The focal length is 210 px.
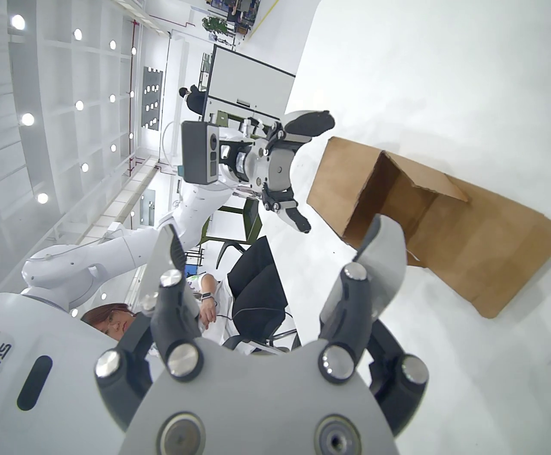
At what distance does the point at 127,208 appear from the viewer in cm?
558.3

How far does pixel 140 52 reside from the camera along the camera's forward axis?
507.5cm

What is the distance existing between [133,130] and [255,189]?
747.5 cm

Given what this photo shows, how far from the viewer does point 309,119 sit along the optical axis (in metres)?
0.204

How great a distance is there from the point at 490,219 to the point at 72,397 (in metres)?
0.528

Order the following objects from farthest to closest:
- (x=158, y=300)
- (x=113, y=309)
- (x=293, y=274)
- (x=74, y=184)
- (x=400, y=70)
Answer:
(x=74, y=184) > (x=113, y=309) > (x=293, y=274) > (x=400, y=70) > (x=158, y=300)

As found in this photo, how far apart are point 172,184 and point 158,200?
0.604 m

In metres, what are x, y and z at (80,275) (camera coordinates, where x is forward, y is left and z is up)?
(0.433, 0.430, -0.130)

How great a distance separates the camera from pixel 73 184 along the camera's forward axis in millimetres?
4485

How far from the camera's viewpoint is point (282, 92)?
4.574 ft

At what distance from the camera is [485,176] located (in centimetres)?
14.8

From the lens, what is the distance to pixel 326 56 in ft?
1.282

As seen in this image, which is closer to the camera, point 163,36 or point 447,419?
point 447,419

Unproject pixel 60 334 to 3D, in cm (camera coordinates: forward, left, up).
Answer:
(29.0, 33.5, -18.6)

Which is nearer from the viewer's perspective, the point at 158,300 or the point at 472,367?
the point at 158,300

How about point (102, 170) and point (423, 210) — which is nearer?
point (423, 210)

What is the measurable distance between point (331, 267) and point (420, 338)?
151 mm

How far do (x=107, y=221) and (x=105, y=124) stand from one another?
251.8cm

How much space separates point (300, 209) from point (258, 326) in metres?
0.564

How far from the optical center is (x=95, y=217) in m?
5.323

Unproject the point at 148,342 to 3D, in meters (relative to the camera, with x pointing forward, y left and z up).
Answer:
(0.074, 0.046, -0.047)

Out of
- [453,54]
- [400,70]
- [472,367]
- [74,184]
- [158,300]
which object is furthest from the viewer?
[74,184]

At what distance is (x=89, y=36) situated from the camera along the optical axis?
12.409 feet
